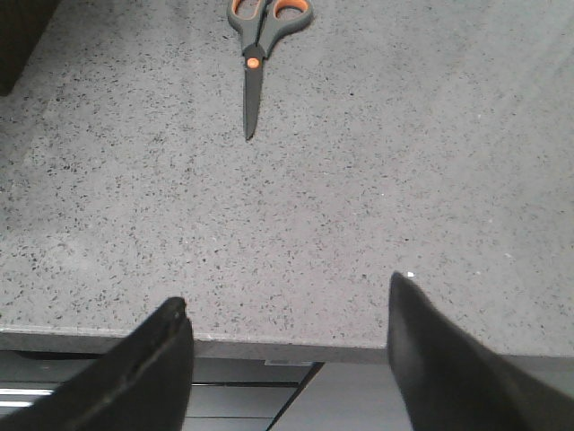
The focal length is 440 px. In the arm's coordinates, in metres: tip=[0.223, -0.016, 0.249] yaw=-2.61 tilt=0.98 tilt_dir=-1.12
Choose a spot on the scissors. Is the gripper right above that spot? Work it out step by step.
Scissors: at (260, 30)
Where the gripper would land: (263, 423)
Error right in the picture: about -0.011 m
Error up in the picture: about 0.321 m
Picture right, in the arm's axes = (cos(yaw), sin(yaw)) = (cos(-2.61), sin(-2.61)) = (-0.862, -0.507)
Picture up, in the arm's axes = (-sin(yaw), cos(yaw)) = (0.507, -0.862)
Move = error right * picture right + error up * picture up = -0.011 * (-0.862, -0.507) + 0.321 * (0.507, -0.862) = (0.172, -0.271) m
Goal = tip + move = (0.223, -0.016) + (0.172, -0.271) = (0.395, -0.287) m
Distance to move = sqrt(0.172^2 + (-0.271)^2) = 0.321 m
Lined up (within 0.02 m)? 0.321 >= 0.02, so no
